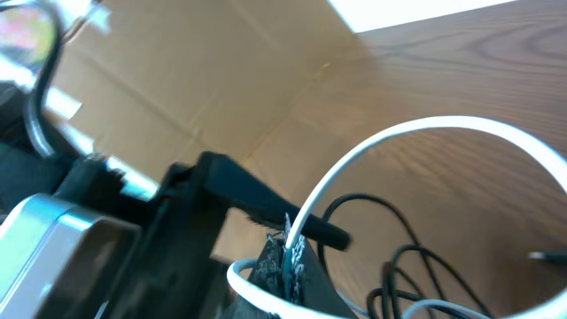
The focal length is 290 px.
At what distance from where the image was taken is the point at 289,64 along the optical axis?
92.5cm

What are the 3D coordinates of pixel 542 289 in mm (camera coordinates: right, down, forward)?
(219, 110, 239)

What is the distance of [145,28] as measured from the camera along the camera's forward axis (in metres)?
0.79

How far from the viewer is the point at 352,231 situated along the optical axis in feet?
1.42

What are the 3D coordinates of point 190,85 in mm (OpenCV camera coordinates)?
(-272, -217, 863)

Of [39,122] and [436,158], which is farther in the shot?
[436,158]

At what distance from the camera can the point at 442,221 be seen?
1.109 feet

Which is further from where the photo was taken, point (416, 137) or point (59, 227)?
point (416, 137)

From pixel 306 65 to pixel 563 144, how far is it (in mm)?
740

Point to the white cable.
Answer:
(417, 126)

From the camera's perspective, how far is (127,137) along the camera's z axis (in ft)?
2.81

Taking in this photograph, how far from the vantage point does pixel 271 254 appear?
0.285 feet

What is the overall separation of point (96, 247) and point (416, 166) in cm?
41.6

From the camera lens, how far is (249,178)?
147mm

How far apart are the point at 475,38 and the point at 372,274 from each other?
0.44m

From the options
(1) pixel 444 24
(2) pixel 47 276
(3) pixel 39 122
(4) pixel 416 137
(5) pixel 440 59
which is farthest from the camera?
(1) pixel 444 24

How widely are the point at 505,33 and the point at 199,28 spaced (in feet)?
2.36

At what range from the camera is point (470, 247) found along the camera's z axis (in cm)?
29.7
